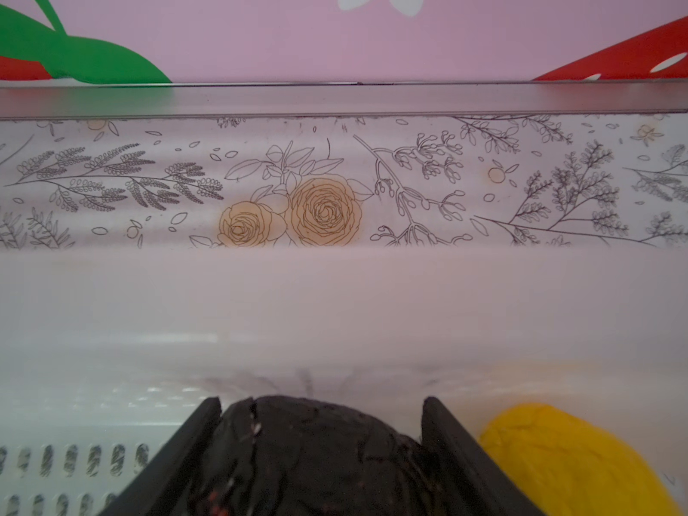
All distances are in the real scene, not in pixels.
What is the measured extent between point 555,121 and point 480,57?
5.8 cm

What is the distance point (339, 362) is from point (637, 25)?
0.245 meters

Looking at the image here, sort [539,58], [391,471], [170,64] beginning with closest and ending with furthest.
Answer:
[391,471] < [170,64] < [539,58]

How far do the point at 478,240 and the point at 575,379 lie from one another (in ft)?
0.242

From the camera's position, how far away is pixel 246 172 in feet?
0.500

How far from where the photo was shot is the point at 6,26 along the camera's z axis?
0.456ft

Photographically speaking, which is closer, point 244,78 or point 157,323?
point 157,323

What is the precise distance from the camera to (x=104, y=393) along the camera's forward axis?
4.69 inches

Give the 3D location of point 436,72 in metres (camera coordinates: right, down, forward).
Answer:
(0.060, -0.115, 0.194)

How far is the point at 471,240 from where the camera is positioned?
6.15 inches

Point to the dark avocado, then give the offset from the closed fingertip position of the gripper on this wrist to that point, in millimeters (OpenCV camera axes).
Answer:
(317,456), offset (2, -3, -25)

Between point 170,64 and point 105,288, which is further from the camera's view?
point 170,64

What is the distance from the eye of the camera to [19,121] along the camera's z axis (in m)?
0.148

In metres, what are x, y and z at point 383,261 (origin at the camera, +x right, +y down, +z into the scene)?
(0.019, 0.002, 0.149)

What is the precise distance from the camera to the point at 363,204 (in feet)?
0.508

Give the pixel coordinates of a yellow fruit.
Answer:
(562, 456)

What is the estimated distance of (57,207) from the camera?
138 millimetres

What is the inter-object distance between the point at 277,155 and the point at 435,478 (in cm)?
14.6

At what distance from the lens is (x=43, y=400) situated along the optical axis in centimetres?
11.7
